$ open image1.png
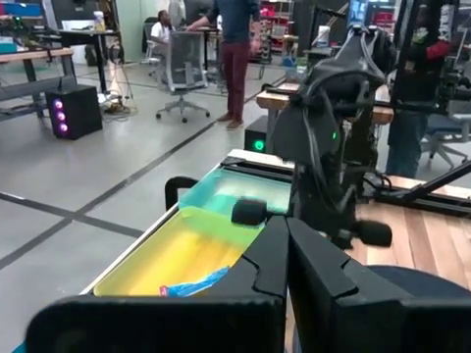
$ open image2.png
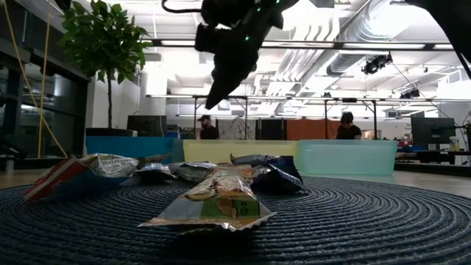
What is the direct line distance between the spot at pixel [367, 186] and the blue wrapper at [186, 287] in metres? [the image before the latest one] around 0.55 m
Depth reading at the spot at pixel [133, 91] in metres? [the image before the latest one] around 5.03 m
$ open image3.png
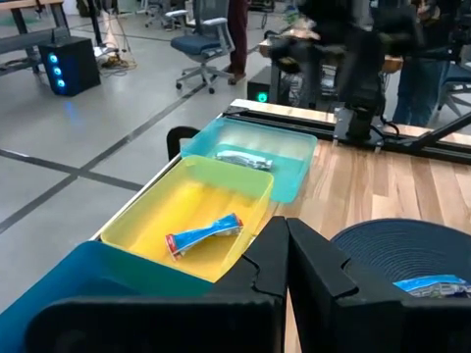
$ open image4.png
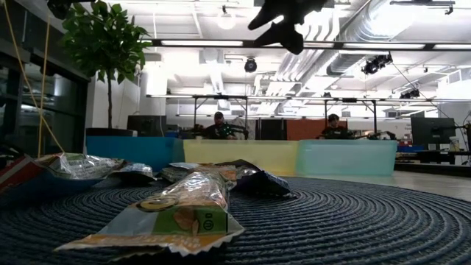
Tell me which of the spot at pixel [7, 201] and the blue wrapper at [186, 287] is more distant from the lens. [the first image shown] the spot at pixel [7, 201]
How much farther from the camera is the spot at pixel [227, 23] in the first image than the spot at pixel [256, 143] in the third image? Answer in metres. 2.43 m
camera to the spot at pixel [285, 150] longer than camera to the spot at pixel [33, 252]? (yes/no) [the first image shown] no
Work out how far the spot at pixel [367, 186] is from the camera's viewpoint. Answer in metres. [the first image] around 0.82 m
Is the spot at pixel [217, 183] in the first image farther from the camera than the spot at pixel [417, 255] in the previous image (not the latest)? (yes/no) yes
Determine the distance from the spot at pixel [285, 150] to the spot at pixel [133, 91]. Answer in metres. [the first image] around 5.14 m
